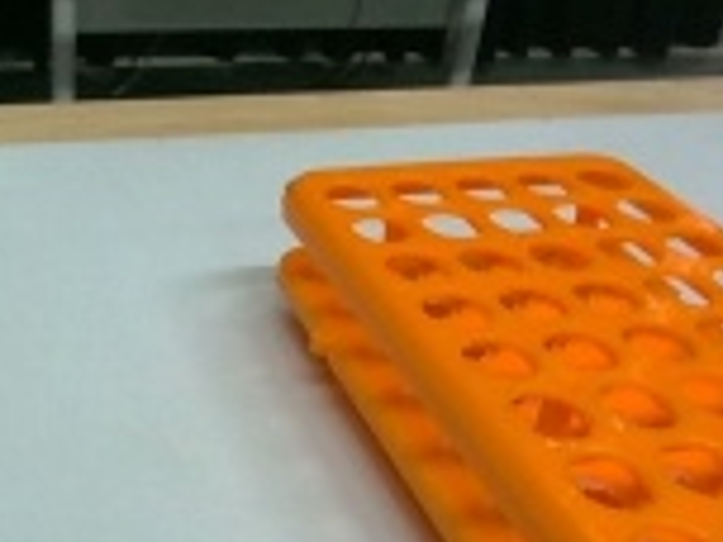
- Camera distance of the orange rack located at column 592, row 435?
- ~23.9 centimetres.
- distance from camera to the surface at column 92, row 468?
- ~27.0 centimetres.
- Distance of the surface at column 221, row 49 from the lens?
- ~233.5 centimetres.
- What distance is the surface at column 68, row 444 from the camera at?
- ~27.7 centimetres.
